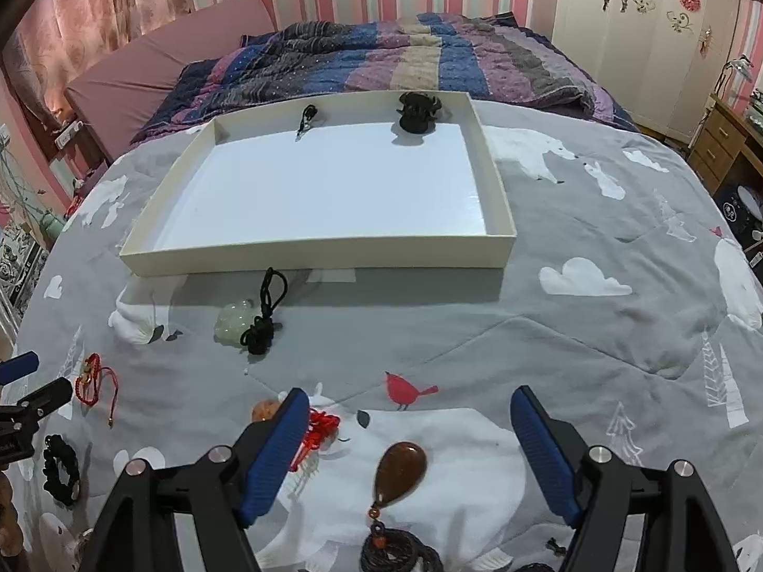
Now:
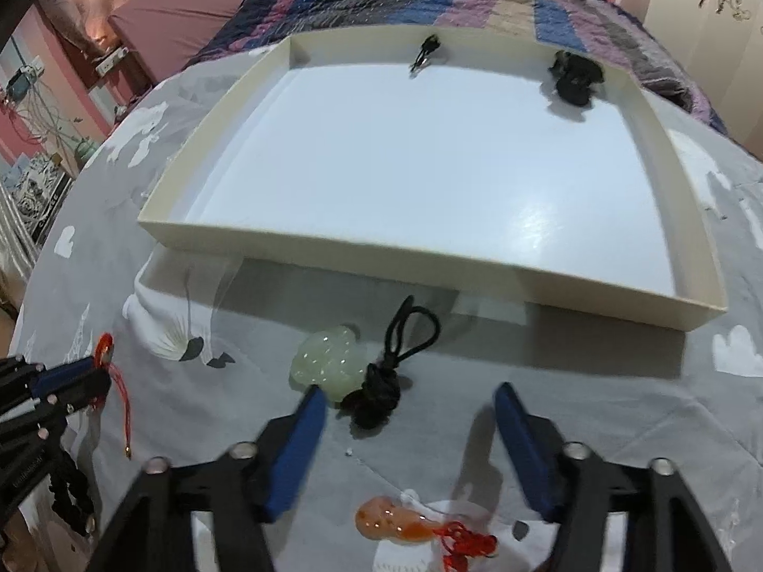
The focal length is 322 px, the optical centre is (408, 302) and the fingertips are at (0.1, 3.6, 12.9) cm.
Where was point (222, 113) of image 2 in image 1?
[170, 183]
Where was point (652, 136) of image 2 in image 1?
[477, 138]
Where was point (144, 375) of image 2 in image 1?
[124, 358]
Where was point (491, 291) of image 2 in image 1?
[338, 264]
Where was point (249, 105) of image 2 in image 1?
[187, 175]
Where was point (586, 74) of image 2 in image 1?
[418, 107]
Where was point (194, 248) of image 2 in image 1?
[157, 273]
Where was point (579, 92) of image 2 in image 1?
[421, 122]
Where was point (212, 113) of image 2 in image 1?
[162, 184]
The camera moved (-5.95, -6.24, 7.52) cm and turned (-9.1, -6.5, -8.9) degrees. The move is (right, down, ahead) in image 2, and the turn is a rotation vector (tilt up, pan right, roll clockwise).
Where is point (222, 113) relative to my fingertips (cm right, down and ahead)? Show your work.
Same point in image 1: (170, 183)
Lens distortion: too large to triangulate
Estimated depth ≈ 18.1 cm
Right of the camera ≈ -14.0 cm
Down from the camera ≈ -14.3 cm
From the fingertips = (right, down, depth) − fingertips = (-14.0, -14.3, 18.1) − (0.1, 3.6, 12.9) = (-14.1, -17.9, 5.2) cm
Between the fingers? no
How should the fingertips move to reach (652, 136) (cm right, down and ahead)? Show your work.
Same point in image 1: (477, 138)
Lens distortion: too large to triangulate
Estimated depth ≈ 16.4 cm
Right of the camera ≈ 18.3 cm
Down from the camera ≈ -12.5 cm
From the fingertips = (right, down, depth) − fingertips = (18.3, -12.5, 16.4) − (0.1, 3.6, 12.9) = (18.2, -16.1, 3.5) cm
Between the fingers? no
